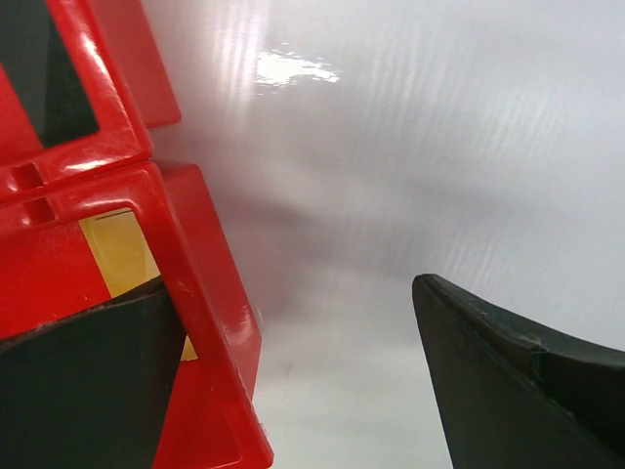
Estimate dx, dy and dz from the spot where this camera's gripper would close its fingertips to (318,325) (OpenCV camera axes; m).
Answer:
(0.006, 0.031, 0.066)

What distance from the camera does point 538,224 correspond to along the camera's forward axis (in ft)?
0.68

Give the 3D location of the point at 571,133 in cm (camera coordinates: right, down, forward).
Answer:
(13.2, -5.4, 19.1)

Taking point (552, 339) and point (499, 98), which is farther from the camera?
point (499, 98)

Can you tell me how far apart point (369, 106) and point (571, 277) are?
0.16 m

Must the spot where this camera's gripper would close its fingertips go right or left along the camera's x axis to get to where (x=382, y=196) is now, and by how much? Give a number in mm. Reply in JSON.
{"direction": "right", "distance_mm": 37}

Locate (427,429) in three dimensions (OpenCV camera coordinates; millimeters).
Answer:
(75, 125, 249)

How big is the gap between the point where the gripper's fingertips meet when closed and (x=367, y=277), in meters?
0.07

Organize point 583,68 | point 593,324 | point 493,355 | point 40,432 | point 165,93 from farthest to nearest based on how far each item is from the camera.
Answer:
1. point 593,324
2. point 583,68
3. point 165,93
4. point 493,355
5. point 40,432

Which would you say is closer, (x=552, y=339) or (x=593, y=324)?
(x=552, y=339)

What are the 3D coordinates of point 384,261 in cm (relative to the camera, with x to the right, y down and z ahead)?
(3.8, 1.2, 20.6)

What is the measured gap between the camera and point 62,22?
0.09 meters

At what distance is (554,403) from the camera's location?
6.4cm

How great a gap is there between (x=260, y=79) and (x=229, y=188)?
5.2 cm

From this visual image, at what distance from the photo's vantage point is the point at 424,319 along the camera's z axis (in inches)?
5.37

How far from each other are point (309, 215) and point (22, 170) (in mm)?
121

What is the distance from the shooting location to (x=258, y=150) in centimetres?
18.0

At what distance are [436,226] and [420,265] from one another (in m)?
0.02

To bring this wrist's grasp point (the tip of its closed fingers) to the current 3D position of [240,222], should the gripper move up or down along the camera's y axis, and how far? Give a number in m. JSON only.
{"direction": "up", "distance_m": 0.027}

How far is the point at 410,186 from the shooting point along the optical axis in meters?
0.19

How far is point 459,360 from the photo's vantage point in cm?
10.5

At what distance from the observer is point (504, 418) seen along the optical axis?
0.08 meters

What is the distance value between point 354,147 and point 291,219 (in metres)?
0.05

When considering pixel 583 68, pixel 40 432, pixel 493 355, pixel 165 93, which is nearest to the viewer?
pixel 40 432

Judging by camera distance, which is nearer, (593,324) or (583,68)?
(583,68)

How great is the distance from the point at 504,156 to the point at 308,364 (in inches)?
6.17

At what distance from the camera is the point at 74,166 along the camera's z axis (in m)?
0.10
